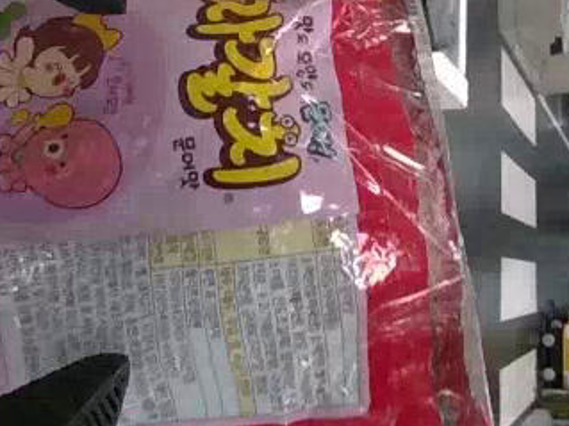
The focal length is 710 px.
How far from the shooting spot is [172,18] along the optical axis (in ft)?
0.69

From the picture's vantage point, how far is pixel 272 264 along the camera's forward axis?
0.20m

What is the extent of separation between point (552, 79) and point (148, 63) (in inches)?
249.43

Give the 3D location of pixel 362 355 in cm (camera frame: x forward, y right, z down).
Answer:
(20.2, 2.3, 4.1)

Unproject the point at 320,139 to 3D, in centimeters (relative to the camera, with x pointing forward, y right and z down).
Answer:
(20.1, 1.0, -2.1)

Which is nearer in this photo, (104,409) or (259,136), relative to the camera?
(104,409)

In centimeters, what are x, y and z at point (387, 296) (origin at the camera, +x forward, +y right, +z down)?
(20.0, 3.0, 2.4)

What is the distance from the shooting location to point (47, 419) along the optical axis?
0.467 feet

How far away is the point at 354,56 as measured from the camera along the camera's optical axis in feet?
0.68

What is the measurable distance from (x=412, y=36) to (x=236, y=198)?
7.4 cm

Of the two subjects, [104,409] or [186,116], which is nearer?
[104,409]

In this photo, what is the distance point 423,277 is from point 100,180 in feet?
0.31

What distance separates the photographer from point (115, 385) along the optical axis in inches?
6.55

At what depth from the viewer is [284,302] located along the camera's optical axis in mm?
203

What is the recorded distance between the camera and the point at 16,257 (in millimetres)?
212

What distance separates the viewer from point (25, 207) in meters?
0.21

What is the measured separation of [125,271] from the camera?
20.9cm

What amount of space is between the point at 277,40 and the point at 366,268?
71mm

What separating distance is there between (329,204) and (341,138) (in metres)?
0.02
